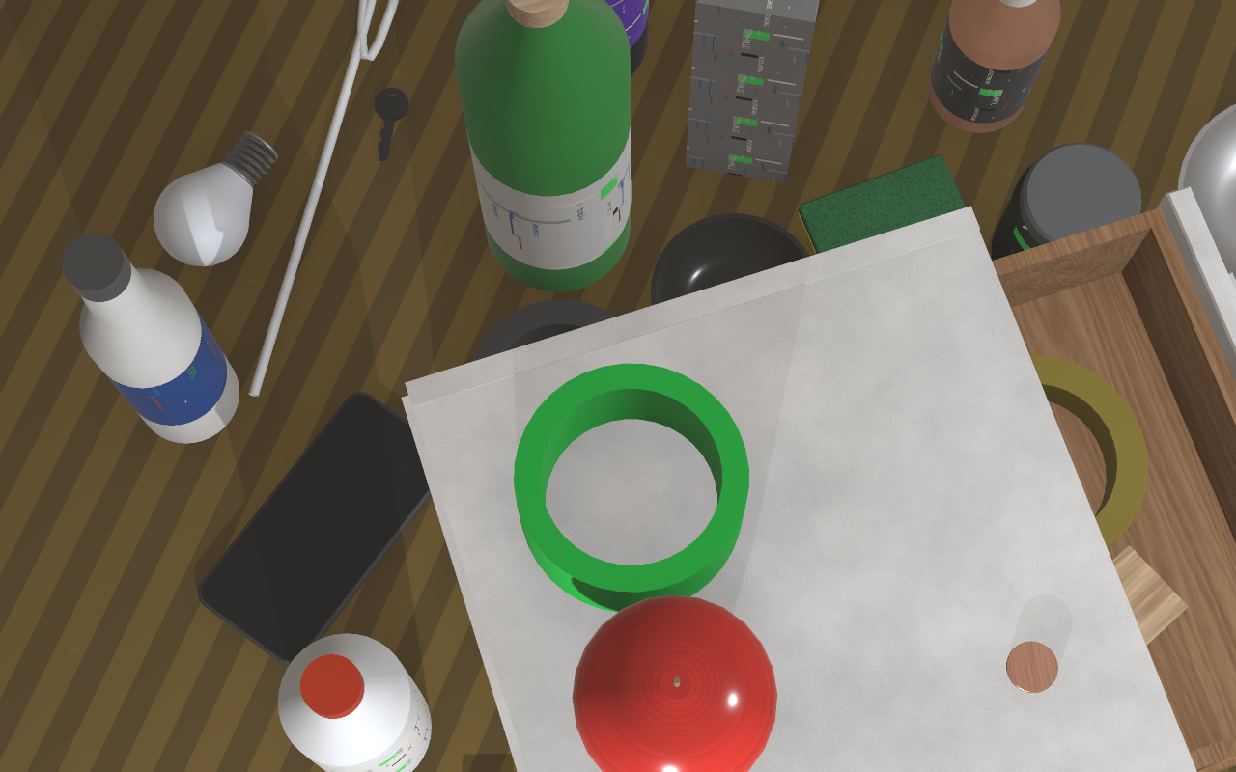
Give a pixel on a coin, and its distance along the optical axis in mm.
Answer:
(1031, 667), 897 mm

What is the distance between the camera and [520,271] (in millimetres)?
1239

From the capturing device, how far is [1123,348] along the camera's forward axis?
3.394 feet

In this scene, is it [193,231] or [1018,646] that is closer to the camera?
[1018,646]

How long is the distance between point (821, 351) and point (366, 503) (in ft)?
1.216

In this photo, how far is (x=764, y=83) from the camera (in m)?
1.147

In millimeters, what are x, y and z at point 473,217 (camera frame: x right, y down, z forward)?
(-88, -102, 1272)

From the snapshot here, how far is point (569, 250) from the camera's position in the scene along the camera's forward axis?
1191 mm

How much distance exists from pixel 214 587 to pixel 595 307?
272 millimetres

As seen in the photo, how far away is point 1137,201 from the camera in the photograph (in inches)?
45.93

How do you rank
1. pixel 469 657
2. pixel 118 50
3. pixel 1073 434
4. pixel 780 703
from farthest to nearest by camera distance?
pixel 118 50, pixel 469 657, pixel 1073 434, pixel 780 703

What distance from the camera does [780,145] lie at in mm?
1222

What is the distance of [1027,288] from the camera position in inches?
40.04

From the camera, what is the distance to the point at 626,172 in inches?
45.44

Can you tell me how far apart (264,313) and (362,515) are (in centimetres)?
14.2

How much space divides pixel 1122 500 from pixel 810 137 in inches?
15.00

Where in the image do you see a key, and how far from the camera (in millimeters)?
(389,115), 1288 millimeters

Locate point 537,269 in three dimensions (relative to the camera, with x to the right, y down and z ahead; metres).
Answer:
(-0.047, -0.068, 1.223)

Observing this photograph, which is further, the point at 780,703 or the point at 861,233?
the point at 861,233
